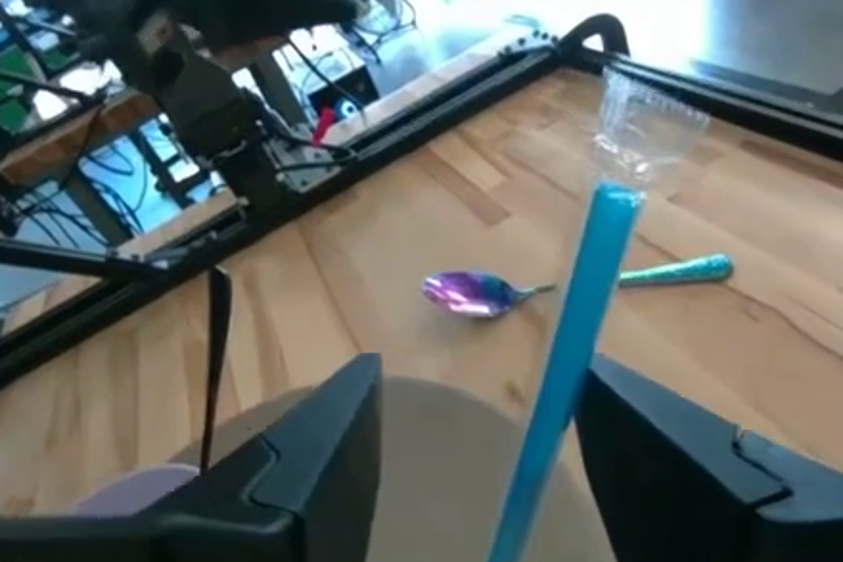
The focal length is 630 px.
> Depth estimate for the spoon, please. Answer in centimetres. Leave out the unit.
43.6
